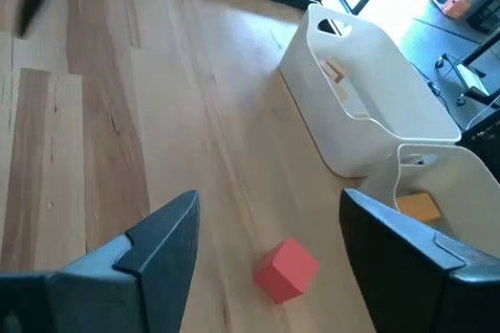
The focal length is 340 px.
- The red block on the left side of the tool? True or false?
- False
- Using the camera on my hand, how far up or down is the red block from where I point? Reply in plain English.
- Estimate: 10.7 cm down.
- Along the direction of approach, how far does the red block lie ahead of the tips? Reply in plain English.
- 9.2 cm in the pointing direction.
